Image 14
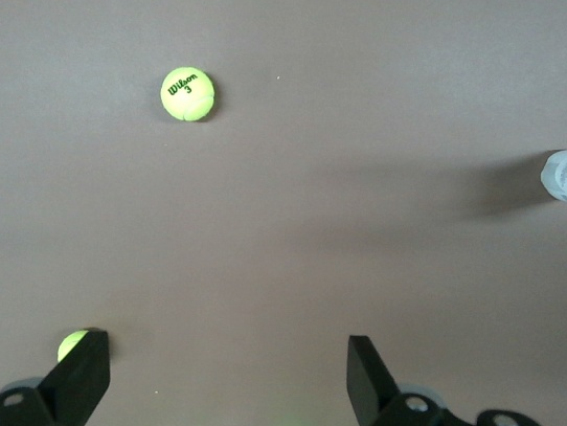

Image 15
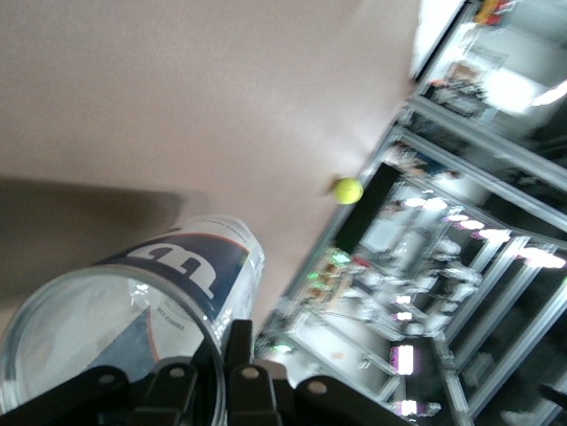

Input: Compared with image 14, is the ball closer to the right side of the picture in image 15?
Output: Yes.
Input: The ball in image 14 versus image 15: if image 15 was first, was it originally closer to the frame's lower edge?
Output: Yes.
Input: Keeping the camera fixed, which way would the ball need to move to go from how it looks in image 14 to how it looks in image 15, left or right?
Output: Right.
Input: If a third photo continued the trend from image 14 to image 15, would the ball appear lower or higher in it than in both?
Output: Lower.
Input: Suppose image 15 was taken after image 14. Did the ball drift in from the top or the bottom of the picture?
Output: The top.
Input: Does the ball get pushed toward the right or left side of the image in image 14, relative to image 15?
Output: Left.
